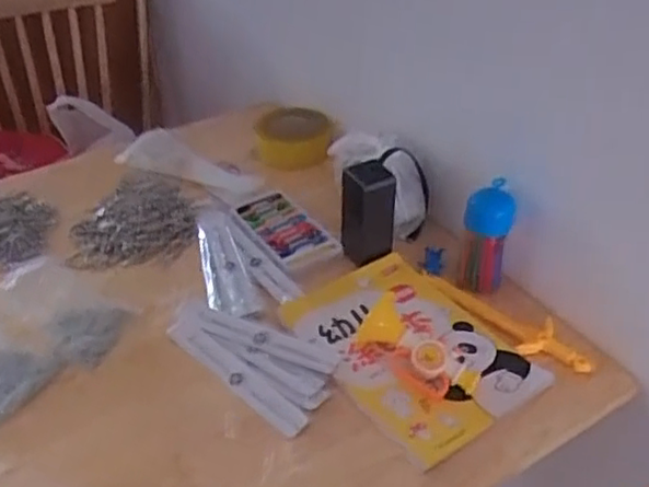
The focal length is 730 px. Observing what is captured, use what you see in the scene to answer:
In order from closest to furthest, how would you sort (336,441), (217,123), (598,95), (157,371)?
(598,95), (336,441), (157,371), (217,123)

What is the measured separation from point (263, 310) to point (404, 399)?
7.92 inches

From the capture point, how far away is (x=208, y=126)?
1.23 m

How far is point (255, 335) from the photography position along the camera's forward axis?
79.8cm

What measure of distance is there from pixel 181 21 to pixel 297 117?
0.60m

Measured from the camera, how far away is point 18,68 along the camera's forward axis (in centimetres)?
149.9

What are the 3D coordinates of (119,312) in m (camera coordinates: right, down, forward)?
(-0.239, 0.080, 0.844)

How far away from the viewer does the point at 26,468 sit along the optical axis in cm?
68.5

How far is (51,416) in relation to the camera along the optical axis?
0.73 m

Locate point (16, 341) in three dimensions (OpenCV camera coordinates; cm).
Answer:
(-33.4, 10.7, 78.5)

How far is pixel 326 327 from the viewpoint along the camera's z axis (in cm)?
81.8

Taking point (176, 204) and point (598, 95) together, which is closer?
point (598, 95)

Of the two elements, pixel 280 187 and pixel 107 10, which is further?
pixel 107 10

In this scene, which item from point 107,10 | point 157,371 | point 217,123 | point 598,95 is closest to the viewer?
point 598,95

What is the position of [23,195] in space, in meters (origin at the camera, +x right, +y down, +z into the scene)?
(-0.437, -0.070, 1.048)

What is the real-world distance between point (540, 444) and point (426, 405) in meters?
0.12

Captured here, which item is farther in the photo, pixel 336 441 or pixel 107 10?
pixel 107 10

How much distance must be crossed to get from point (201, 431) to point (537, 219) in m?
0.42

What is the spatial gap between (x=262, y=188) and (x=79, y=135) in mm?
554

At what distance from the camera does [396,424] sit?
2.351 feet

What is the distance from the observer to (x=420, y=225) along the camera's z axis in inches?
36.36

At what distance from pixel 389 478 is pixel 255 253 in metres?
0.35

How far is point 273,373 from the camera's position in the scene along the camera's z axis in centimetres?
76.7
